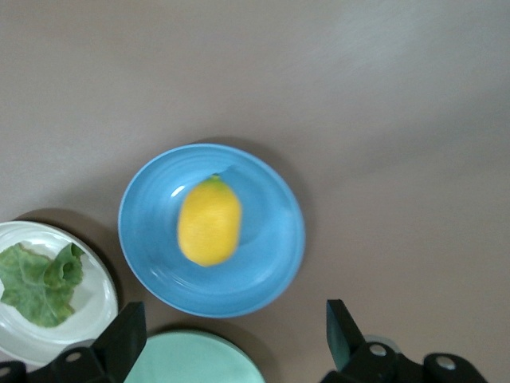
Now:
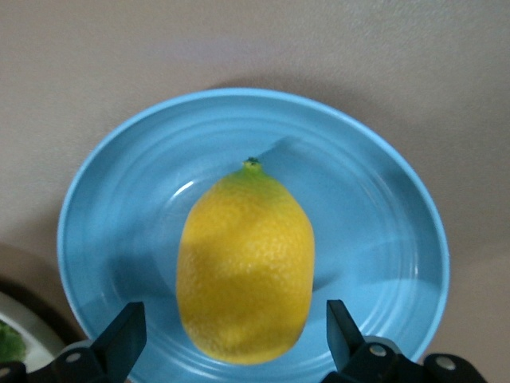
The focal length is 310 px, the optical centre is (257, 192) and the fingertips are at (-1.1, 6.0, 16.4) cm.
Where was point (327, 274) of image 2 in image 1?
[250, 235]
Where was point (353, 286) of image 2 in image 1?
[263, 242]
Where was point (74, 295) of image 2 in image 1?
[124, 243]
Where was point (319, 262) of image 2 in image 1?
[247, 228]
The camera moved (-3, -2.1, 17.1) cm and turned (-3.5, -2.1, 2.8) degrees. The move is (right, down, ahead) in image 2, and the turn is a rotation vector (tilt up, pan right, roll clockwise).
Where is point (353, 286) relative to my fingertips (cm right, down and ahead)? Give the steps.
Same point in image 1: (263, 242)
Lens distortion: small
Without the rotation = (263, 242) rotated by (3.5, 2.1, -2.8) degrees = (276, 222)
Shift in x = 276 - 353 = -77 px
Pixels from centre = 276 - 257 = 19 px
Depth = (focal length * move right - pixels from centre * move ahead) / shift = (310 * (-3) - 19 * 17.1) / (-77) = (-930 - 324.9) / (-77) = -1254.9 / (-77) = 16.3 cm
Right of the camera = (x - centre x) * depth / focal length = (353 - 257) * 16.3 / 310 = 5.0 cm
Down from the camera = (y - centre y) * depth / focal length = (286 - 192) * 16.3 / 310 = 4.9 cm
From the fingertips = (right, down, depth) - fingertips = (5.0, 4.9, 16.3) - (-1.1, 6.0, 16.4) = (6.1, -1.1, -0.1) cm
Would the fingertips close on that exact spot? no
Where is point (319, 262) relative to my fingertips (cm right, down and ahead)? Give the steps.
Same point in image 1: (247, 228)
Lens distortion: small
Without the rotation = (247, 228) rotated by (3.5, 2.1, -2.8) degrees = (260, 209)
Shift in x = 260 - 319 = -59 px
Pixels from centre = 260 - 257 = 3 px
Depth = (focal length * move right - pixels from centre * move ahead) / shift = (310 * (-3) - 3 * 17.1) / (-59) = (-930 - 51.3) / (-59) = -981.3 / (-59) = 16.6 cm
Right of the camera = (x - centre x) * depth / focal length = (319 - 257) * 16.6 / 310 = 3.3 cm
Down from the camera = (y - centre y) * depth / focal length = (262 - 192) * 16.6 / 310 = 3.7 cm
From the fingertips = (right, down, depth) - fingertips = (3.3, 3.7, 16.6) - (-1.1, 6.0, 16.4) = (4.4, -2.3, 0.2) cm
Would the fingertips close on that exact spot? no
